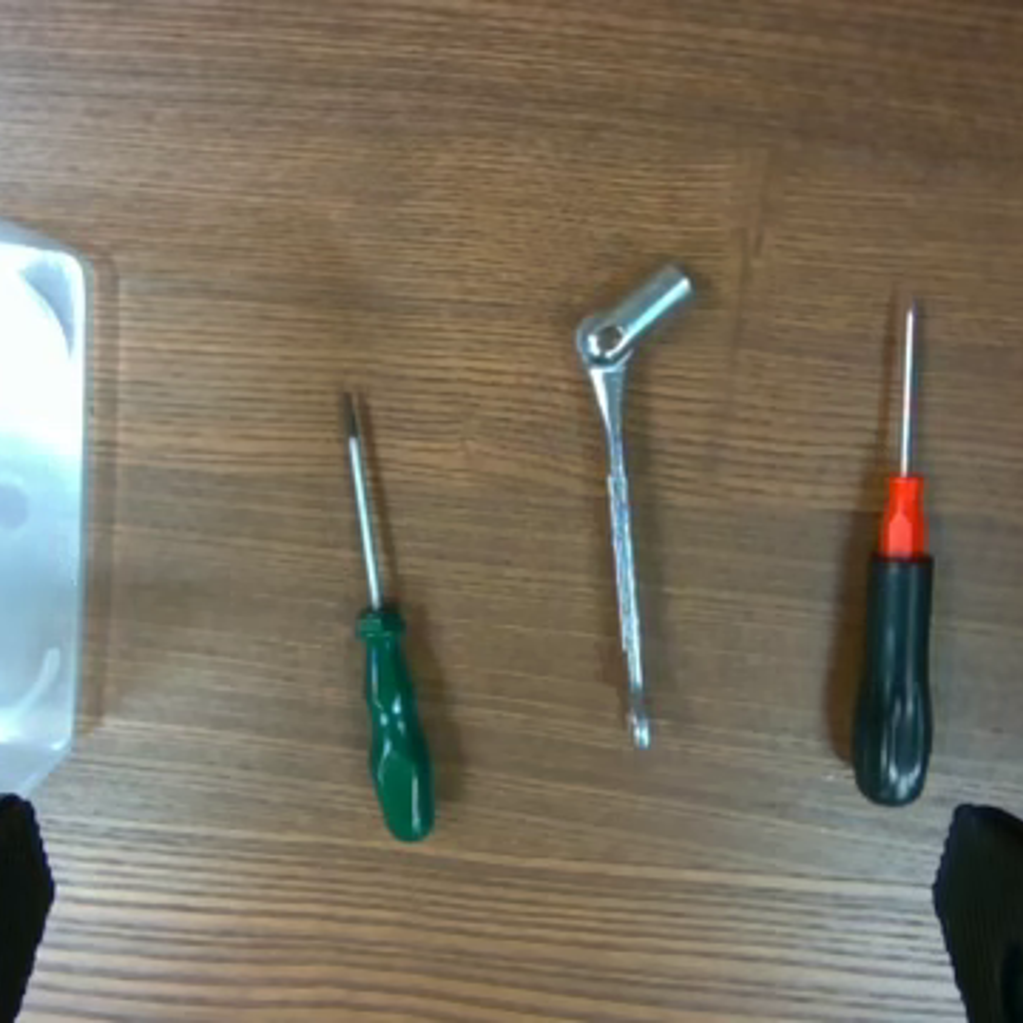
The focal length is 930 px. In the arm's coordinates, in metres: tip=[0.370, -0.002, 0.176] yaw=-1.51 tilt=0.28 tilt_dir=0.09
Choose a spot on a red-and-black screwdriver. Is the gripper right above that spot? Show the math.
Red-and-black screwdriver: pixel (893, 669)
Going straight down, the gripper lands at: (503, 530)
Gap right in the picture ≈ 0.113 m
Gap up in the picture ≈ -0.038 m
Picture right, in the arm's axes = (cos(yaw), sin(yaw)) = (cos(-1.51), sin(-1.51)) = (0.061, -0.998)
Picture up, in the arm's axes = (-sin(yaw), cos(yaw)) = (0.998, 0.061)
Move = gap right · picture right + gap up · picture up = 0.113 · (0.061, -0.998) + (-0.038) · (0.998, 0.061) = (-0.031, -0.115) m
Target = tip + move = (0.370, -0.002) + (-0.031, -0.115) = (0.339, -0.117) m
Length of the move = √((-0.031)² + (-0.115)²) = 0.119 m
Lined up (within 0.02 m)? 0.119 ≥ 0.02, so no
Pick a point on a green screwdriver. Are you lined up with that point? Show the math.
Green screwdriver: pixel (390, 708)
Going straight down, the gripper lands at: (503, 530)
Gap right in the picture ≈ -0.034 m
Gap up in the picture ≈ -0.053 m
Picture right, in the arm's axes = (cos(yaw), sin(yaw)) = (cos(-1.51), sin(-1.51)) = (0.061, -0.998)
Picture up, in the arm's axes = (-sin(yaw), cos(yaw)) = (0.998, 0.061)
Move = gap right · picture right + gap up · picture up = -0.034 · (0.061, -0.998) + (-0.053) · (0.998, 0.061) = (-0.055, 0.031) m
Target = tip + move = (0.370, -0.002) + (-0.055, 0.031) = (0.315, 0.029) m
Length of the move = √((-0.055)² + 0.031²) = 0.063 m
Lined up (within 0.02 m)? 0.063 ≥ 0.02, so no
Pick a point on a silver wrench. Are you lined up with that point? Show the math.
Silver wrench: pixel (623, 512)
Going straight down, the gripper lands at: (503, 530)
Gap right in the picture ≈ 0.035 m
Gap up in the picture ≈ 0.006 m
Picture right, in the arm's axes = (cos(yaw), sin(yaw)) = (cos(-1.51), sin(-1.51)) = (0.061, -0.998)
Picture up, in the arm's axes = (-sin(yaw), cos(yaw)) = (0.998, 0.061)
Move = gap right · picture right + gap up · picture up = 0.035 · (0.061, -0.998) + 0.006 · (0.998, 0.061) = (0.008, -0.035) m
Target = tip + move = (0.370, -0.002) + (0.008, -0.035) = (0.378, -0.037) m
Length of the move = √(0.008² + (-0.035)²) = 0.036 m
Lined up (within 0.02 m)? 0.036 ≥ 0.02, so no
